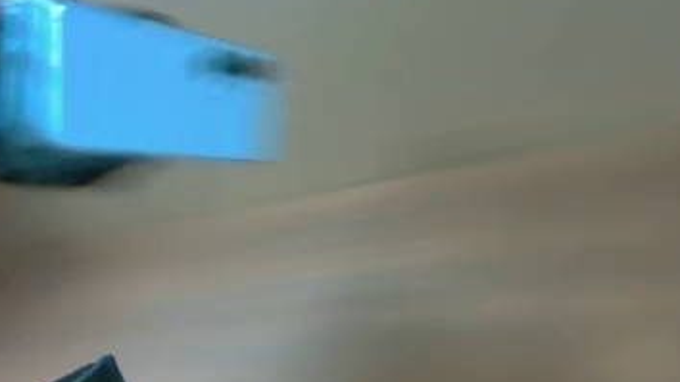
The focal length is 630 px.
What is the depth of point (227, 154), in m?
0.347
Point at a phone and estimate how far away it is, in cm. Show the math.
Position in the image: (120, 85)
Opposite edges: (127, 154), (147, 21)
Apparent size = sqrt((147 - 127)**2 + (154 - 21)**2) = 134 px
True size ~ 7.1 cm
Distance = focal length * true size / apparent size = 630 * 7.1 / 134 = 33.4 cm
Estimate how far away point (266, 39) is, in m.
0.718
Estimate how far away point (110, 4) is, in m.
0.765
